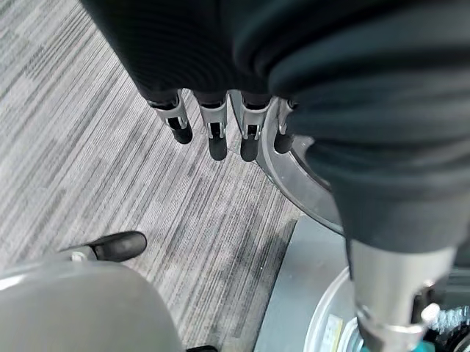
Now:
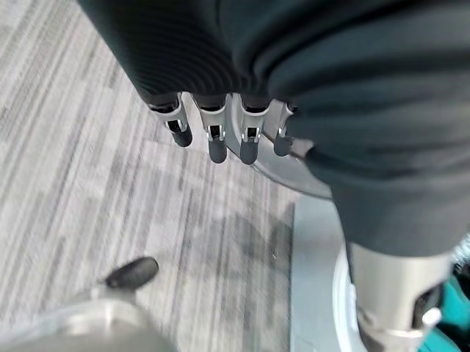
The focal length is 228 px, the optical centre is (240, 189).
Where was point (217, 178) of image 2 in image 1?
[229, 174]
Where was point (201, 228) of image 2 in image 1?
[199, 219]
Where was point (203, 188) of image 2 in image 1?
[212, 180]
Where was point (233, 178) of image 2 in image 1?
[245, 178]
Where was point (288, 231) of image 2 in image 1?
[282, 246]
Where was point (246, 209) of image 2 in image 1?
[247, 212]
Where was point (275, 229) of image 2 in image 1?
[269, 241]
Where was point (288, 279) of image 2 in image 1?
[268, 293]
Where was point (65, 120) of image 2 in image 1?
[98, 75]
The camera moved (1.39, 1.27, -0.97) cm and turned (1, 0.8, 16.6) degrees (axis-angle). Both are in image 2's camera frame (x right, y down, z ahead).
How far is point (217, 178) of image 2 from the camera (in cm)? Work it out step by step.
Same point in image 1: (229, 174)
Lens distortion: small
With the camera's turn undone = (229, 174) rotated by (-1, -0.8, -16.6) degrees = (223, 182)
Shift in x = 223 − 217 = 6 px, too small to triangulate
Depth by eye ≈ 58.5 cm
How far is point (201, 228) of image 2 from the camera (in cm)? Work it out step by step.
Same point in image 1: (199, 219)
Lens distortion: small
With the camera's turn undone = (199, 219) rotated by (-1, -0.8, -16.6) degrees = (207, 234)
Shift in x = 207 − 201 = 6 px, too small to triangulate
Depth by eye ≈ 54.1 cm
